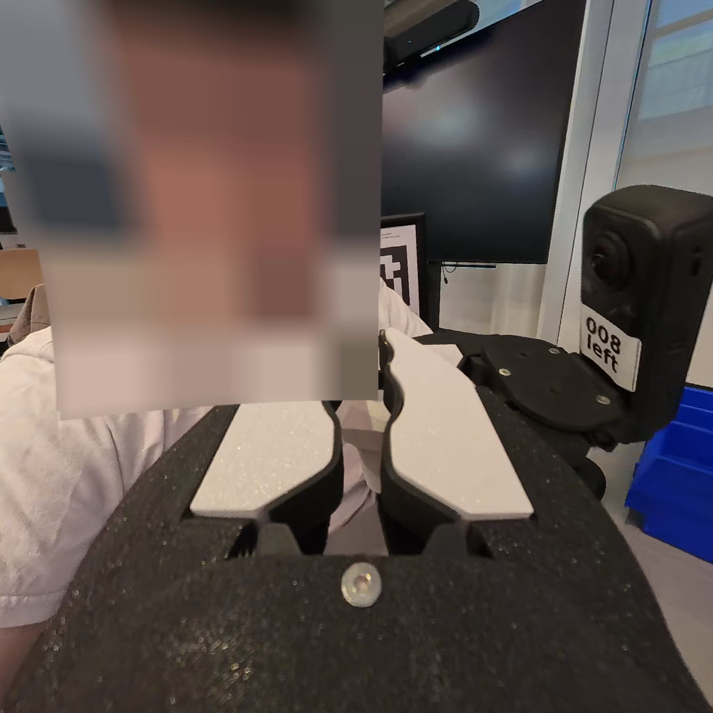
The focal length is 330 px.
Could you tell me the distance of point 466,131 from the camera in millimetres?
1523

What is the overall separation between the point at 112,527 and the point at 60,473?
0.232 m

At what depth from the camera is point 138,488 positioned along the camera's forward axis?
0.067 meters

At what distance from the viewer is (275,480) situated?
0.224 feet

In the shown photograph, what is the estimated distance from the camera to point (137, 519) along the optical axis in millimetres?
61

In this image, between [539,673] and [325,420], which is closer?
[539,673]

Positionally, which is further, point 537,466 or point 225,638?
point 537,466

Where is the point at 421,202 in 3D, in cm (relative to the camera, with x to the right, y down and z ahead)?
(36.2, -83.7, 178.9)

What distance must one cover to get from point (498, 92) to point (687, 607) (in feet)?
5.824

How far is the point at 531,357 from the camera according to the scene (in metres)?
0.173

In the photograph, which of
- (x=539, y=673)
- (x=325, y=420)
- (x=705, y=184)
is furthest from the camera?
(x=705, y=184)

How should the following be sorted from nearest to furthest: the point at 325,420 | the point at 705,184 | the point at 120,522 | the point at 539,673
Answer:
the point at 539,673 → the point at 120,522 → the point at 325,420 → the point at 705,184

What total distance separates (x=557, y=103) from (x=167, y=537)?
1772 millimetres

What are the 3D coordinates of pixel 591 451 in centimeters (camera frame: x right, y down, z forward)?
(34.4, 13.9, 47.2)

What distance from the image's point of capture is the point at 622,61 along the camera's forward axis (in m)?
1.994

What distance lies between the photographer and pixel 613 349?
0.473ft

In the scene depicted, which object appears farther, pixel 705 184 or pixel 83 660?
pixel 705 184

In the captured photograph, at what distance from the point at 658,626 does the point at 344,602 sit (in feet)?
0.152

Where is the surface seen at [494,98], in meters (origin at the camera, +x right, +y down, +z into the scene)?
(0.602, -1.113, 1.405)

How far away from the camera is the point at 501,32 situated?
1324 millimetres

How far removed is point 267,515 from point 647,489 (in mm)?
422

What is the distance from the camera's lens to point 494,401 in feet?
0.289

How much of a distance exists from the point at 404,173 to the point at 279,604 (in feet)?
6.797
